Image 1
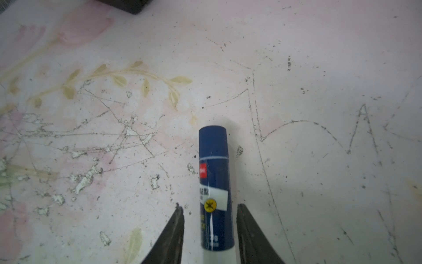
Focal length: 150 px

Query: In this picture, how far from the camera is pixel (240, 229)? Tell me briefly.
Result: Approximately 9.5 cm.
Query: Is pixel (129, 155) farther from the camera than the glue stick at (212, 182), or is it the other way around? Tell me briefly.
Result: The farther one is pixel (129, 155).
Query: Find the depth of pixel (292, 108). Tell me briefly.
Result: Close to 14.9 cm.
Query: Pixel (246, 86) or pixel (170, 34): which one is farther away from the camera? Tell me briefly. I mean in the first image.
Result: Pixel (170, 34) is the more distant one.
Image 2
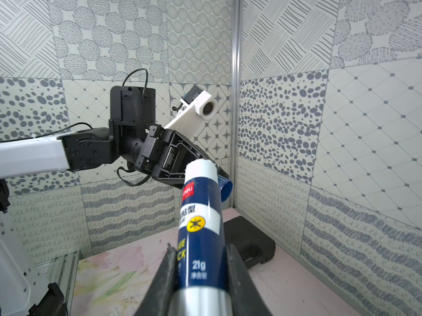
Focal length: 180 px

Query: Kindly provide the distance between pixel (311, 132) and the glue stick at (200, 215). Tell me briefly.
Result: About 62.0 cm apart.
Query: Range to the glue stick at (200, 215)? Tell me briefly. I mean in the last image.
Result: I'd say 9.4 cm.
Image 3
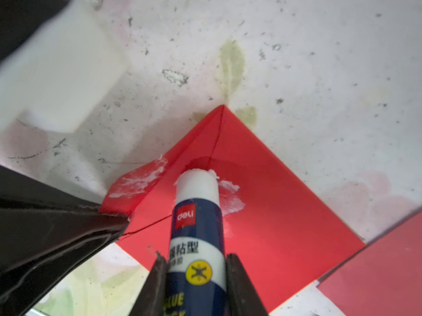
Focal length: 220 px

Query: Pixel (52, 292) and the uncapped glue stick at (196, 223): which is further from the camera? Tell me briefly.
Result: Pixel (52, 292) is deeper.
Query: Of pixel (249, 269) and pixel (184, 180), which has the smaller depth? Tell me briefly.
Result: Closer: pixel (184, 180)
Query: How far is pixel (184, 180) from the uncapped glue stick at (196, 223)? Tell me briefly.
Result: My estimate is 2.7 cm.
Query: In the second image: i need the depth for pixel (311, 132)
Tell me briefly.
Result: Its depth is about 61.1 cm.
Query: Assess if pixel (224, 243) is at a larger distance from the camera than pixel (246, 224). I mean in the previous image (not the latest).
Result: no
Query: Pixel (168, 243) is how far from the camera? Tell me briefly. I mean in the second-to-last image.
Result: 73.7 cm from the camera.
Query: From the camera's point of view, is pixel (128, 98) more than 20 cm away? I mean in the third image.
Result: no
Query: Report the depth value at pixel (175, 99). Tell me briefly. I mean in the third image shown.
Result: It's 12.2 cm away.
